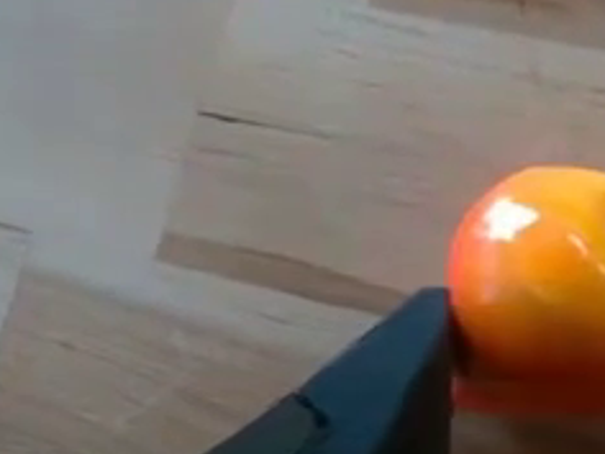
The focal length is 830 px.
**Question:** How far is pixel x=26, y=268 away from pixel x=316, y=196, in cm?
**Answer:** 4.8 centimetres.

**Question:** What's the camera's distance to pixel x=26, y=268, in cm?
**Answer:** 14.5 centimetres.

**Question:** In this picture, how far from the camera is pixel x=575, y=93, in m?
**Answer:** 0.118 metres.

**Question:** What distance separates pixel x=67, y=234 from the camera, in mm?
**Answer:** 143 millimetres.

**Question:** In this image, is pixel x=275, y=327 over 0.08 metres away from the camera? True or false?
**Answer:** True.

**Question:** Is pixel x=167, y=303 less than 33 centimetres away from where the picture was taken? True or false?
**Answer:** True.

